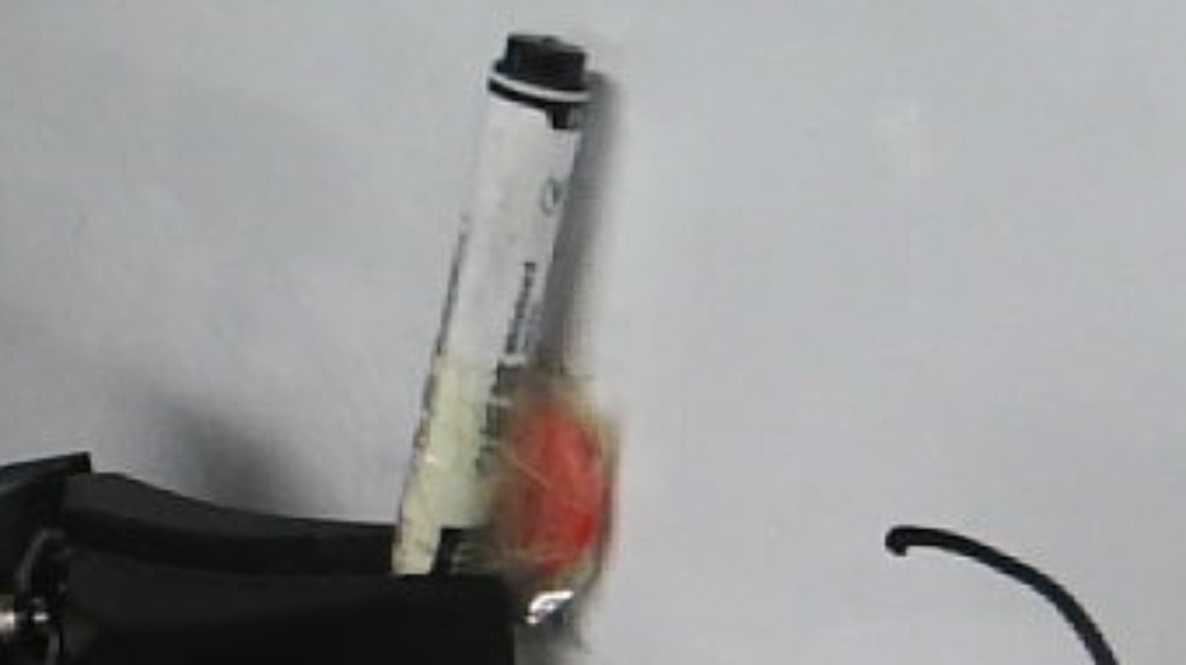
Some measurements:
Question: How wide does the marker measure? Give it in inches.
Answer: 0.6 in

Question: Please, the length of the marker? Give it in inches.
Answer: 3.5 in

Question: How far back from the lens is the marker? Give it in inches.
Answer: 10.1 in

